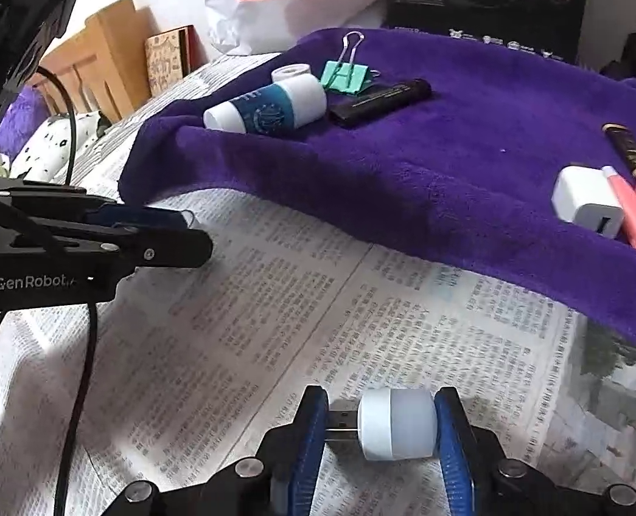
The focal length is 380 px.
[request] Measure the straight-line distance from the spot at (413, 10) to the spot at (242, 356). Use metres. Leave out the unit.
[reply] 0.387
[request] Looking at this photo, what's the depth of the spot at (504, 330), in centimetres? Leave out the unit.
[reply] 13.1
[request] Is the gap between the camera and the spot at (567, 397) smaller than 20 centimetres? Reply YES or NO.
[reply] YES
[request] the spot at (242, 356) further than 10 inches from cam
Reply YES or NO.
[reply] NO
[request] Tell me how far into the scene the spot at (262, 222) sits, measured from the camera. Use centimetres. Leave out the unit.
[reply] 19.9
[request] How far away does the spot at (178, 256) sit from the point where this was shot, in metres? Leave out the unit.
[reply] 0.165
